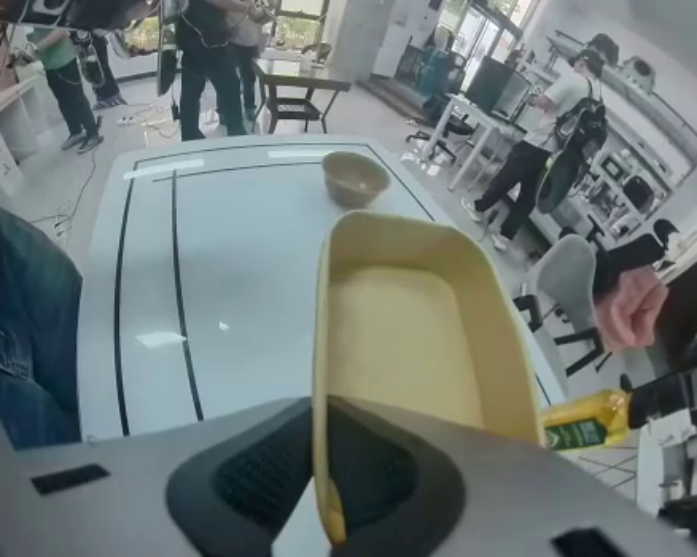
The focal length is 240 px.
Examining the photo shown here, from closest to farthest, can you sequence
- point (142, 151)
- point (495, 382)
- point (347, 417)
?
point (347, 417) < point (495, 382) < point (142, 151)

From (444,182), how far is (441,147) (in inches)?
26.75

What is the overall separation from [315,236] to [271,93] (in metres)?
1.596

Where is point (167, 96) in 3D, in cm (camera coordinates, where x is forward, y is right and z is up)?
(201.0, -214.6, 227.0)

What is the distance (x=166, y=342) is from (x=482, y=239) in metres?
2.270

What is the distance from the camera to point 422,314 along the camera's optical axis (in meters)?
0.159

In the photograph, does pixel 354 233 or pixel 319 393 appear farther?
pixel 354 233

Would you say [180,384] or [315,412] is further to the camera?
[180,384]

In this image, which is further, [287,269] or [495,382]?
[287,269]

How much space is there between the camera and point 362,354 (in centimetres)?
14.2

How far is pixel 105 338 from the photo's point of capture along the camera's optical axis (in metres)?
0.173

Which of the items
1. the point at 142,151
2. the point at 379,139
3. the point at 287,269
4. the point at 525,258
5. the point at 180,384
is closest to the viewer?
the point at 180,384

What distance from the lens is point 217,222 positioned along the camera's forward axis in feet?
0.971

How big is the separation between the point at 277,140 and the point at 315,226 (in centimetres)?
26.7

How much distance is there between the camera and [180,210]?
28.8cm

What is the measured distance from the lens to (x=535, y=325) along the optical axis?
65.4 cm

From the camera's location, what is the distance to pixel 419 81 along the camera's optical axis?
3.518 meters

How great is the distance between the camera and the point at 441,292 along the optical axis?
16.6 cm

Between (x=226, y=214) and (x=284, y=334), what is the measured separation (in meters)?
0.196

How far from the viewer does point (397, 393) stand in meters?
0.137

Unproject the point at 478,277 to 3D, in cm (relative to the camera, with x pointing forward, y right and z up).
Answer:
(15.7, 8.9, 0.0)

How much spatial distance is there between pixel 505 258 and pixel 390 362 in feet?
7.394

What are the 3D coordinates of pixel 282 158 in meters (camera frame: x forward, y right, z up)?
(0.421, -0.123, 0.233)
